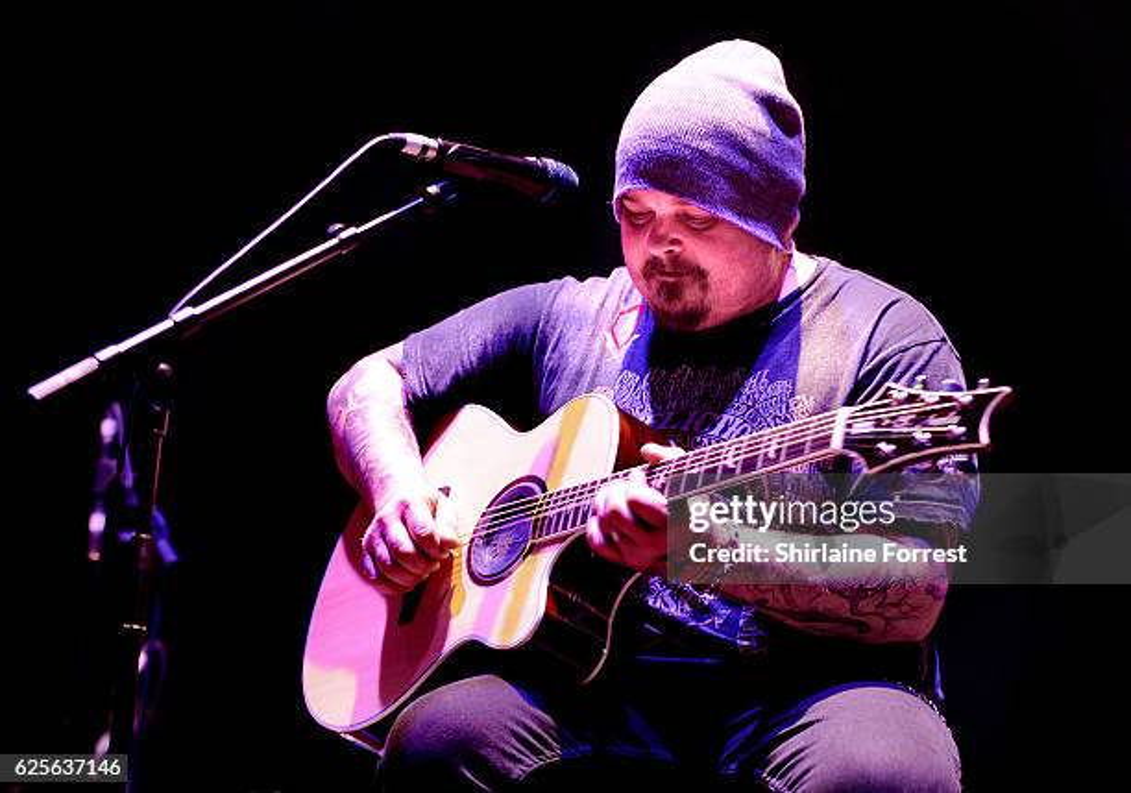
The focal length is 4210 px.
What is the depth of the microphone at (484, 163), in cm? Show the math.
Opposite edges: (391, 139), (579, 185)
Real span across the line of sight ≈ 24.7 cm
Span in the image = sqrt((579 - 391)^2 + (185 - 139)^2) = 194 px
Depth = focal length * real span / span in the image = 4210 * 24.7 / 194 = 536.0 cm
